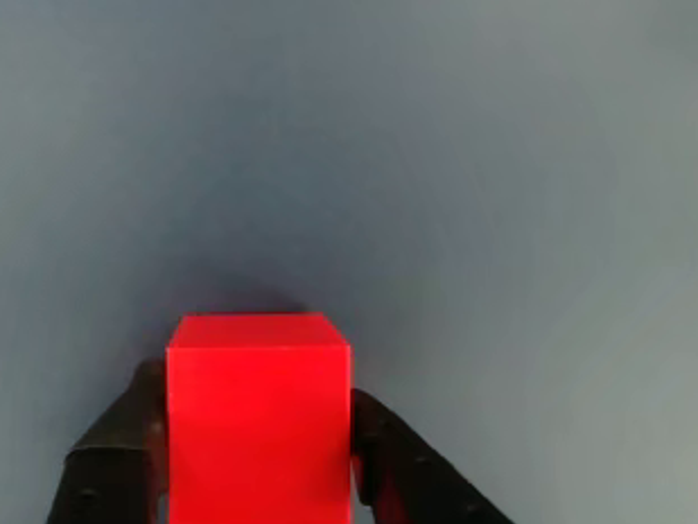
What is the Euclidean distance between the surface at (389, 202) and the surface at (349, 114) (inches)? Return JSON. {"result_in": 0.6}
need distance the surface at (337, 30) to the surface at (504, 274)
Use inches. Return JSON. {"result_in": 1.9}
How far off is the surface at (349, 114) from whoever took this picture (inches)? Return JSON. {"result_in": 6.4}
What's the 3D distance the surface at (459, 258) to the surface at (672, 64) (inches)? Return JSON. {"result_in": 2.0}
